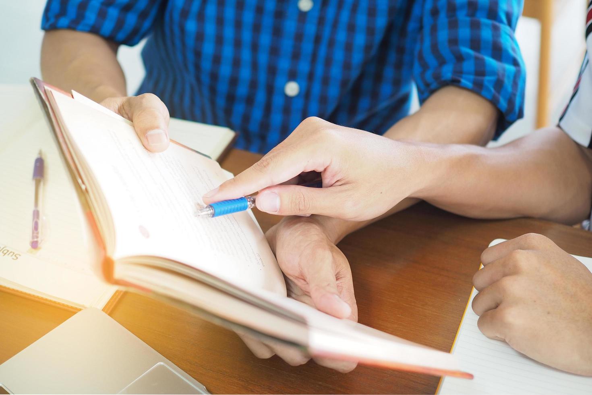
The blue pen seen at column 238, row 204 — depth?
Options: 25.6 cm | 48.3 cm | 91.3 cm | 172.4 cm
48.3 cm
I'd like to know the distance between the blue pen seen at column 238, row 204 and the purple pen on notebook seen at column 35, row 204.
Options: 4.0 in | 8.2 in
8.2 in
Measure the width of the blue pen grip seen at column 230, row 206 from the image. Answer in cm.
1.0 cm
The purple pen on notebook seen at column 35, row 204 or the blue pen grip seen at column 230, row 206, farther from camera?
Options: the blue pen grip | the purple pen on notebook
the purple pen on notebook
